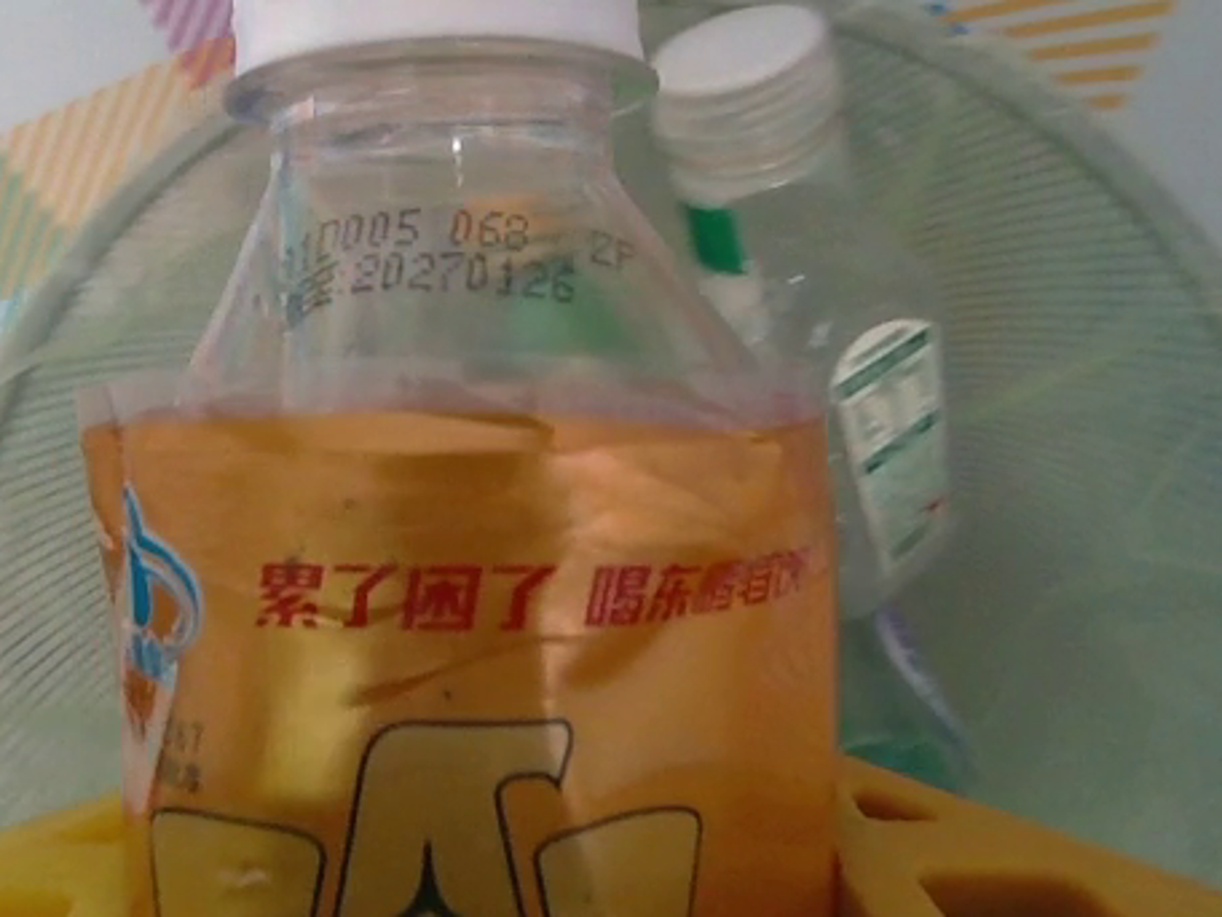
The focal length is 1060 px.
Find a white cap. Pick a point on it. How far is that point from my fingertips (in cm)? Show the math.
Where the fingertips would meet: at (489, 824), depth: about 9.3 cm
White cap: at (749, 81), depth: about 23.2 cm
Forward = object depth - fingertip depth = 23.2 - 9.3 = 13.9 cm
Right of the fingertips: about 6.0 cm
Down from the fingertips: about -11.2 cm
Distance = sqrt(forward^2 + right^2 + down^2) = sqrt(13.9^2 + 6.0^2 + (-11.2)^2) = 18.8 cm
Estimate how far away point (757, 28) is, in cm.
23.6
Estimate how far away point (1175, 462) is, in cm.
20.1
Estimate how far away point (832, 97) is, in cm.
23.9
